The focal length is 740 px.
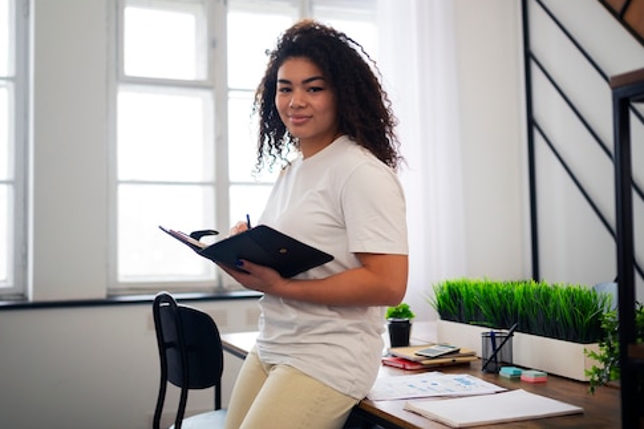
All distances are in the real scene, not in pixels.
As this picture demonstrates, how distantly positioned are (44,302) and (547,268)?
2.87m

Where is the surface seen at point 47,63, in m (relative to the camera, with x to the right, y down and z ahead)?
(-1.40, -0.77, 3.80)

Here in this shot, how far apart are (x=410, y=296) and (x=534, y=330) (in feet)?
7.66

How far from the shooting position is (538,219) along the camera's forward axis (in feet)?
14.9

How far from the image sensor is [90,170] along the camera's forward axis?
12.7 feet

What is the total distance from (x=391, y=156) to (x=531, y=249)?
3091mm

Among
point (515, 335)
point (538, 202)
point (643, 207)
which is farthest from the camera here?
point (538, 202)

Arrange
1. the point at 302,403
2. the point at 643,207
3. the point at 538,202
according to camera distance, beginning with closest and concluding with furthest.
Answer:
the point at 302,403 < the point at 643,207 < the point at 538,202

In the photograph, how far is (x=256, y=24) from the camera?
4.36 m

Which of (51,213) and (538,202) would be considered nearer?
(51,213)

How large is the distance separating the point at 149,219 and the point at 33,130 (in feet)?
2.46

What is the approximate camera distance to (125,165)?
4.07 metres

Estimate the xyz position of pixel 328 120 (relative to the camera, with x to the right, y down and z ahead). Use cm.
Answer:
(2, -22, 170)

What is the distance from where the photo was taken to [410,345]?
7.43 feet

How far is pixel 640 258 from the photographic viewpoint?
3.70 meters

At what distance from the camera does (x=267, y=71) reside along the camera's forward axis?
6.18ft

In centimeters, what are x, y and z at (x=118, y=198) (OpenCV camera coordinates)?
(-110, -9, 404)

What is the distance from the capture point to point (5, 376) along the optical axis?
3.66 m

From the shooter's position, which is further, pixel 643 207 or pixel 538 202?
pixel 538 202

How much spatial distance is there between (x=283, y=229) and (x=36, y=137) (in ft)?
8.46

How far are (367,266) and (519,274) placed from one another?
3376mm

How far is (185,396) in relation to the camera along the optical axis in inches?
84.8
